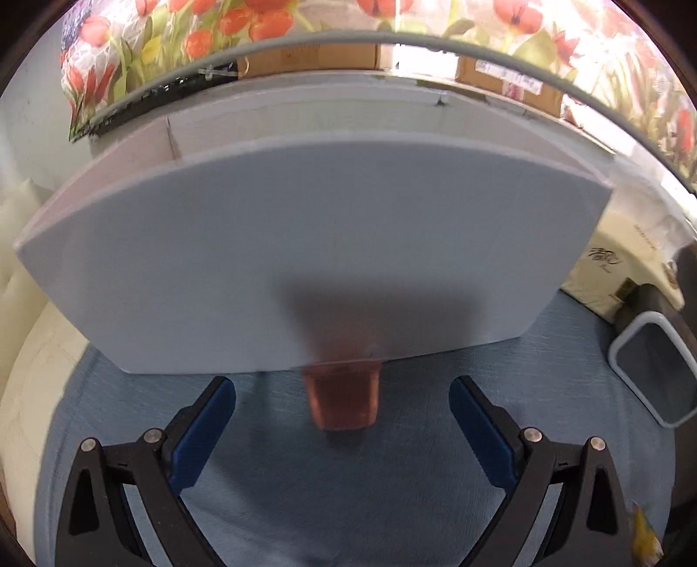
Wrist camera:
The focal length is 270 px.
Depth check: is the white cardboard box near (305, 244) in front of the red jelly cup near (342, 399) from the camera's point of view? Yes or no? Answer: yes
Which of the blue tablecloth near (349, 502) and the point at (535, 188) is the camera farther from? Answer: the blue tablecloth near (349, 502)
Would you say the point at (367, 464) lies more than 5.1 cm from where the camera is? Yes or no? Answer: yes
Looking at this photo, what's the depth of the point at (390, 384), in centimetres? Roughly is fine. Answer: 14 cm
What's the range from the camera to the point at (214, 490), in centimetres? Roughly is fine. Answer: 10 cm
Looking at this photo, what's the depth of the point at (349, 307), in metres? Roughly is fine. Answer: 0.10 m
